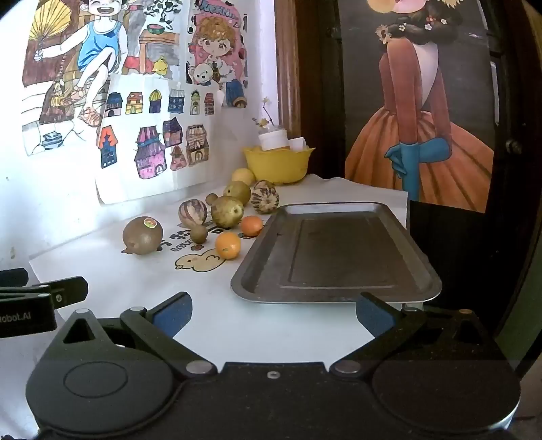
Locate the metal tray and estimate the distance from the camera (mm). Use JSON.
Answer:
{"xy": [338, 254], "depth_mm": 308}

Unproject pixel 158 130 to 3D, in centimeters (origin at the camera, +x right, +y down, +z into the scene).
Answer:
(-24.8, -22.1, 47.1)

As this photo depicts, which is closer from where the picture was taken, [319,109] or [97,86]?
[97,86]

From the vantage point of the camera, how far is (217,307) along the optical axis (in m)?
0.22

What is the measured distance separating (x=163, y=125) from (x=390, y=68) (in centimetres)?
78.9

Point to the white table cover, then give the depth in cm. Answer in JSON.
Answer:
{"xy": [210, 325], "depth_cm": 20.0}

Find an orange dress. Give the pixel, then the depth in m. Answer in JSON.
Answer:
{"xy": [416, 135], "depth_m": 0.755}

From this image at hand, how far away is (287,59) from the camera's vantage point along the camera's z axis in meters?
0.67

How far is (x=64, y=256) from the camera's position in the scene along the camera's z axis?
29.9cm

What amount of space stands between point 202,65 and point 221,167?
0.29 metres

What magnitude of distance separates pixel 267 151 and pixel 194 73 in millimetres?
295

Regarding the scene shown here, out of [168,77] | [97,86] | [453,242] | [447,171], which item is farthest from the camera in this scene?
[453,242]

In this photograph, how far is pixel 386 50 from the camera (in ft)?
2.23

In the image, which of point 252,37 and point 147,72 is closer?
point 147,72

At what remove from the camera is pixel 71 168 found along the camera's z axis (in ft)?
1.08

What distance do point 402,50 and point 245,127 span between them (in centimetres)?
65.2

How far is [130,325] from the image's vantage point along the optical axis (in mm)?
71

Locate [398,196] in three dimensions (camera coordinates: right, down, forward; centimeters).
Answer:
(31.5, -9.5, 58.2)

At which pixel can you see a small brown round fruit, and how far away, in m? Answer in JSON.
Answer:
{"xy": [198, 233], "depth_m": 0.347}

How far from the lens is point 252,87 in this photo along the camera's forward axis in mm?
725

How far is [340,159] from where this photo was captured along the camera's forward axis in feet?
3.10
